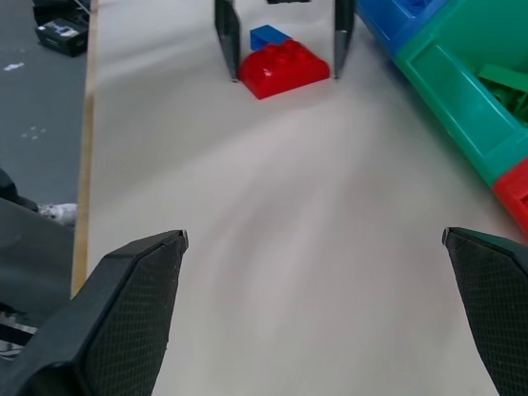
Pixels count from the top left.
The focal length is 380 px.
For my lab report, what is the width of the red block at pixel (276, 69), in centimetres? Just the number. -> 3.4
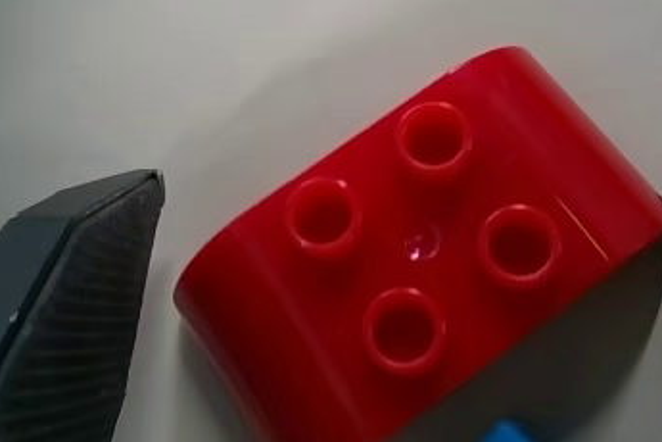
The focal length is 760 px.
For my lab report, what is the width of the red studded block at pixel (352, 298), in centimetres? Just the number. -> 3.1
